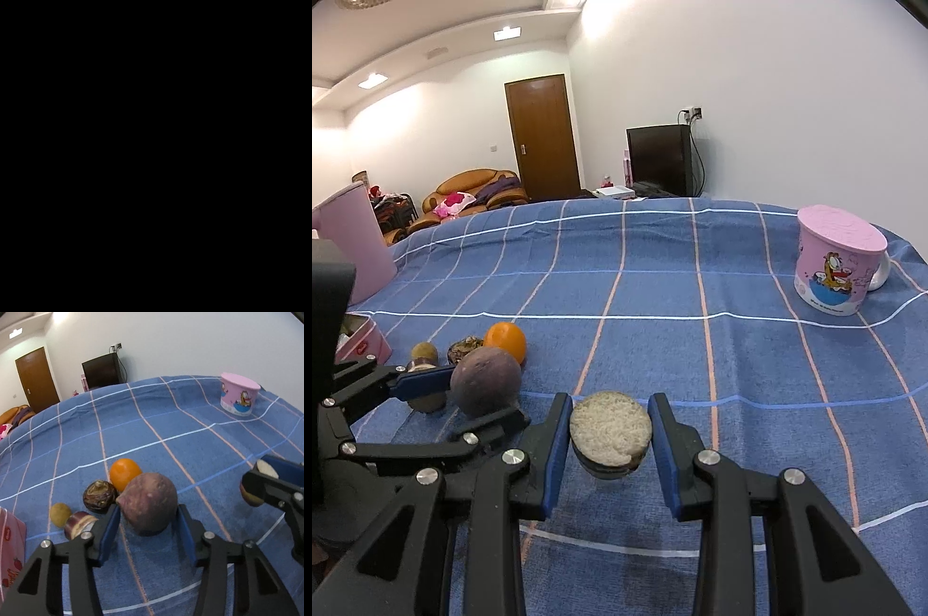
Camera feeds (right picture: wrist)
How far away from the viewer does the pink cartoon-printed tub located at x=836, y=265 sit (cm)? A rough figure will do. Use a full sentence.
The range from the camera to the pink cartoon-printed tub located at x=836, y=265 is 21 cm.
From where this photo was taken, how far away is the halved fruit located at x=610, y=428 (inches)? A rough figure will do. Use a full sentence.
Looking through the camera, the halved fruit located at x=610, y=428 is about 4 in away.
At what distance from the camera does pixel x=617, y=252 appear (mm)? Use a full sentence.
Measured from the camera, pixel x=617, y=252 is 359 mm away.
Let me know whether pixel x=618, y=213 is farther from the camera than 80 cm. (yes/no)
No.
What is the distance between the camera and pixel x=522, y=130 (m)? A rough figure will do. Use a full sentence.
Pixel x=522, y=130 lies at roughly 3.52 m from the camera.
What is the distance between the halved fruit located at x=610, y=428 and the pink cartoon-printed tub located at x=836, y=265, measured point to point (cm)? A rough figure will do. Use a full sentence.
The direct distance between the halved fruit located at x=610, y=428 and the pink cartoon-printed tub located at x=836, y=265 works out to 24 cm.
